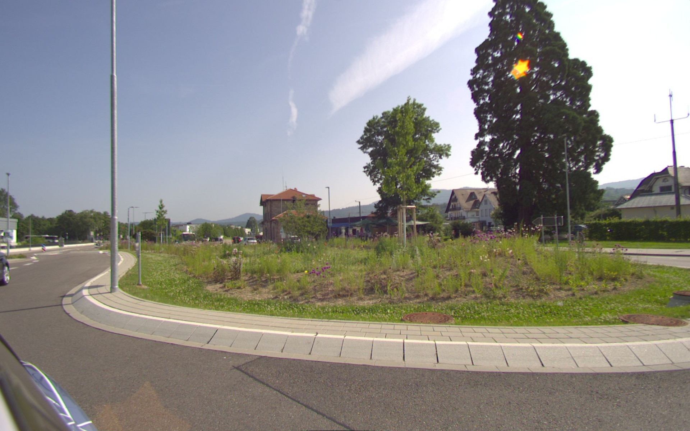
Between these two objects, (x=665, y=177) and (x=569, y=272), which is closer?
(x=569, y=272)

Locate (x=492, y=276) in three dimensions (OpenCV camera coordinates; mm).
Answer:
(3250, 1279, 7649)

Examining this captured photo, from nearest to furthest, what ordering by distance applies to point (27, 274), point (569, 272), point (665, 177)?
point (569, 272) < point (27, 274) < point (665, 177)

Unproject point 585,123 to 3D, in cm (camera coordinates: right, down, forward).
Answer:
(2221, -802, 3244)

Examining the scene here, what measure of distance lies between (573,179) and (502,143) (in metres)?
9.60

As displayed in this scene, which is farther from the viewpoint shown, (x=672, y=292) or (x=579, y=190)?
(x=579, y=190)

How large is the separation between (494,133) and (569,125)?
10161 millimetres

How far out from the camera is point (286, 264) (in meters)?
8.86

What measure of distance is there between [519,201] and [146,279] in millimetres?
40674

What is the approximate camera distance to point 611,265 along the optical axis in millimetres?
9140

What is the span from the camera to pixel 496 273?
7.59 meters

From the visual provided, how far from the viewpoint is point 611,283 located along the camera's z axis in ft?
25.1

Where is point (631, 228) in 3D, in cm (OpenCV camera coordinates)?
(2444, 117, 3003)

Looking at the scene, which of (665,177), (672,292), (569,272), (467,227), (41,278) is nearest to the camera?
(672,292)

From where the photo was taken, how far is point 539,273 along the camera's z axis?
335 inches

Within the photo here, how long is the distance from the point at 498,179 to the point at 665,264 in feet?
82.6

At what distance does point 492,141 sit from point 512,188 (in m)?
8.44

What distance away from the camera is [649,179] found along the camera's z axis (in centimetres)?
7179

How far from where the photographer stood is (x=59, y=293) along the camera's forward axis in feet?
28.1

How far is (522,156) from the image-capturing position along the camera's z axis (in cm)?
3484

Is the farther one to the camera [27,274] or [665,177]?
[665,177]

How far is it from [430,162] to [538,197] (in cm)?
1173

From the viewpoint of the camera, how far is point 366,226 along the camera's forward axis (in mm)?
42074
